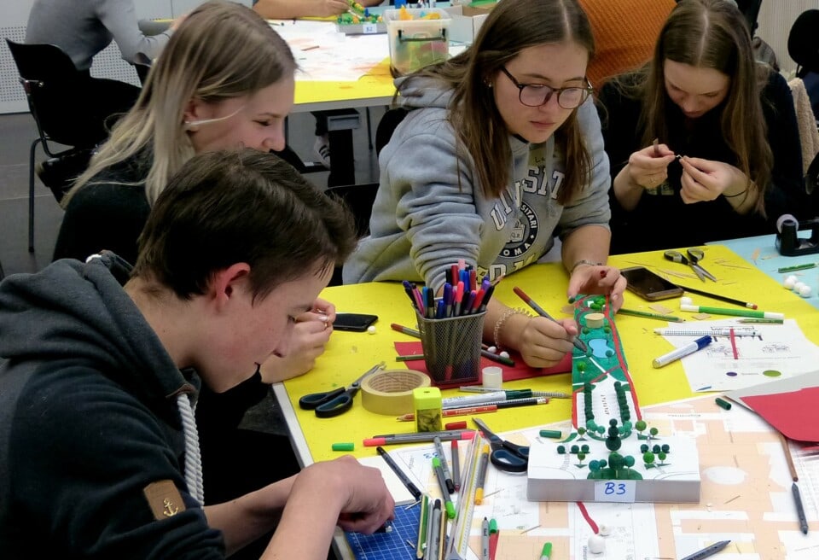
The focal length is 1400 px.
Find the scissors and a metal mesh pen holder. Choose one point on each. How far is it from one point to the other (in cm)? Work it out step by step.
Scissors: pixel (335, 397), depth ≈ 184.1 cm
Metal mesh pen holder: pixel (452, 348), depth ≈ 185.4 cm
Offset across the image ≈ 16.6 cm
Depth offset = 185.4 - 184.1 = 1.3 cm
Distance = sqrt(offset across the image^2 + depth offset^2) = sqrt(16.6^2 + 1.3^2) = 16.7 cm
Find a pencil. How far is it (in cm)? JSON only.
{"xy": [719, 297], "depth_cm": 208.4}
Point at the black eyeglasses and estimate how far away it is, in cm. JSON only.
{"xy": [547, 92], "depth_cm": 205.9}
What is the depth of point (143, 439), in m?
1.431
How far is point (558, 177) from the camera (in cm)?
226.4
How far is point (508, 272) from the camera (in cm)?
223.7
